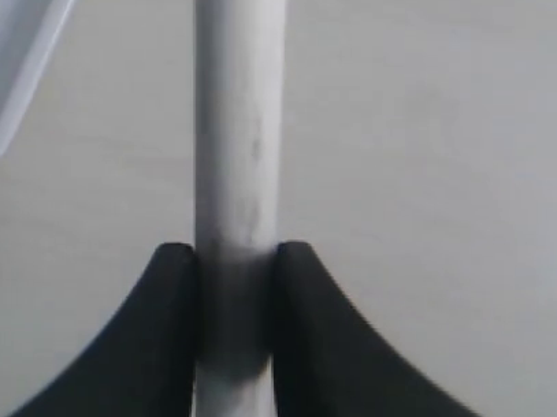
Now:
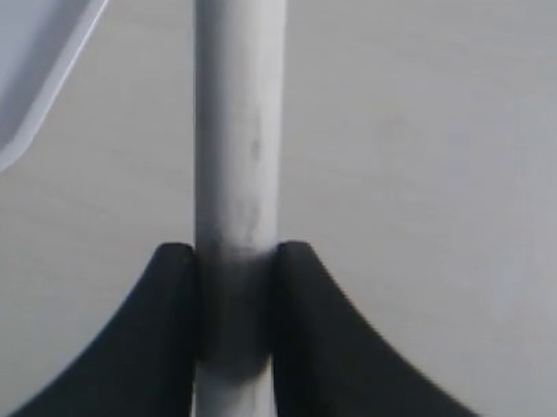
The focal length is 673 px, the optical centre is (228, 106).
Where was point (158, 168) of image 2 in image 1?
[156, 161]
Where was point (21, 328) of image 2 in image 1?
[17, 342]
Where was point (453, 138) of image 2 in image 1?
[491, 109]
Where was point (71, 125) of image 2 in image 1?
[55, 117]
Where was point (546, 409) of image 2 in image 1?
out of view
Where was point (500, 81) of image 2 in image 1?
[544, 40]
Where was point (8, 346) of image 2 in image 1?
[5, 362]
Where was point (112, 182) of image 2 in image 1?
[106, 179]
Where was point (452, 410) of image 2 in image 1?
on the gripper
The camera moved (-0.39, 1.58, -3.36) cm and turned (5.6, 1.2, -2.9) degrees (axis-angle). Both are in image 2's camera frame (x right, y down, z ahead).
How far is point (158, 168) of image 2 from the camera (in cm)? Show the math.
Match in image 1: (156, 161)
Lens distortion: small
Without the rotation = (156, 161) rotated by (-5.6, -1.2, 2.9) degrees = (136, 224)
Shift in y = 224 - 168 = 56 px
Pixels from centre = 224 - 106 = 118 px
Depth = (focal length × move down - pixels from centre × move ahead) / shift = (673 × 1.58 - 118 × (-3.36)) / 56 = (1063.34 - (-396.48)) / 56 = 1459.82 / 56 = 26.1 cm
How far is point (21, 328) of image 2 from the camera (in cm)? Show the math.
Match in image 1: (17, 342)
Lens distortion: small
Without the rotation = (17, 342) rotated by (-5.6, -1.2, 2.9) degrees = (-21, 409)
Shift in y = 409 - 328 = 81 px
Pixels from centre = 409 - 106 = 303 px
Depth = (focal length × move down - pixels from centre × move ahead) / shift = (673 × 1.58 - 303 × (-3.36)) / 81 = (1063.34 - (-1018.08)) / 81 = 2081.42 / 81 = 25.7 cm
